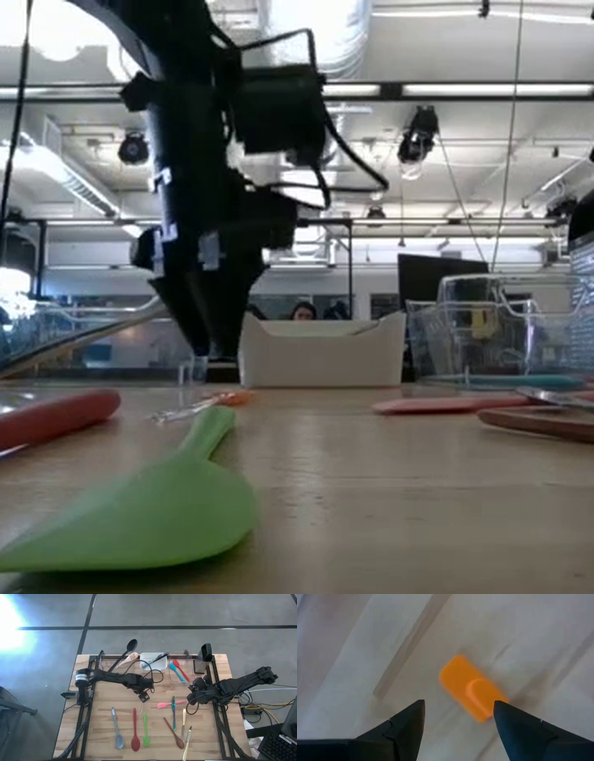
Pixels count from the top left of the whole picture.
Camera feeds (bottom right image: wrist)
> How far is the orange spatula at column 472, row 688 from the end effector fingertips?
The fingertips are 1.2in from the orange spatula at column 472, row 688.
